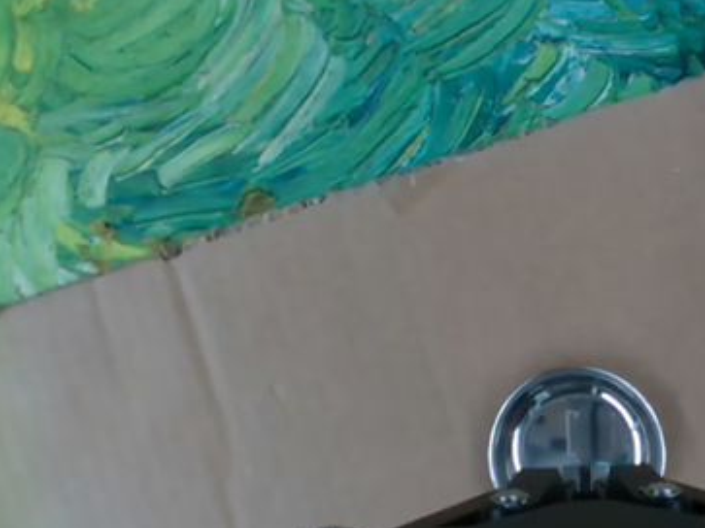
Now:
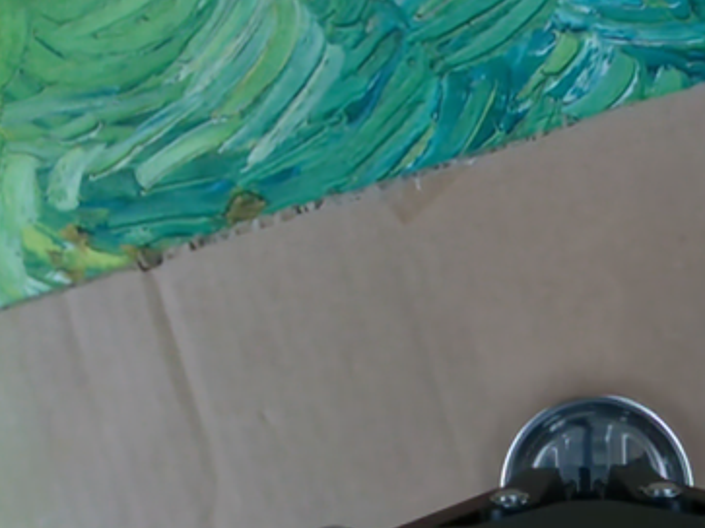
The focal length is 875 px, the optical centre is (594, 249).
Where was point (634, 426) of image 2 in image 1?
[611, 395]
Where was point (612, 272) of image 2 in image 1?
[590, 258]
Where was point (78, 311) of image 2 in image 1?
[105, 297]
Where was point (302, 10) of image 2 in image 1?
[308, 26]
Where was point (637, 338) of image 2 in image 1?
[613, 318]
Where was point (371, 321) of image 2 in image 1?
[371, 305]
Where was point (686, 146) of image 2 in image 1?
[655, 143]
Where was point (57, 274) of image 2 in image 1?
[85, 265]
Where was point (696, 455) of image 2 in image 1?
[668, 423]
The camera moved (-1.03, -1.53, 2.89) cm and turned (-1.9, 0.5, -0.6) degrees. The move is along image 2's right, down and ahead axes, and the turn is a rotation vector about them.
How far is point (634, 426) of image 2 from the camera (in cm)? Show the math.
Same point in image 1: (611, 395)
Lens distortion: small
With the camera's turn undone = (611, 395) rotated by (1.9, -0.5, 0.6) degrees = (602, 365)
Shift in y = 365 − 426 = -61 px
Pixels from centre = 365 − 249 = 116 px
Depth = (focal length × move down − pixels from centre × move ahead) ÷ shift = (875 × (-1.53) − 116 × 2.89) ÷ (-61) = (-1338.75 − 335.24) ÷ (-61) = -1673.99 ÷ (-61) = 27.4 cm
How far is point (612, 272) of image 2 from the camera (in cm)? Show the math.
Same point in image 1: (590, 258)
Lens distortion: small
With the camera's turn undone = (590, 258) rotated by (1.9, -0.5, 0.6) degrees = (582, 229)
Shift in y = 229 − 272 = -43 px
Pixels from centre = 229 − 249 = -20 px
Depth = (focal length × move down − pixels from centre × move ahead) ÷ shift = (875 × (-1.53) − (-20) × 2.89) ÷ (-43) = (-1338.75 − (-57.8)) ÷ (-43) = -1280.95 ÷ (-43) = 29.8 cm
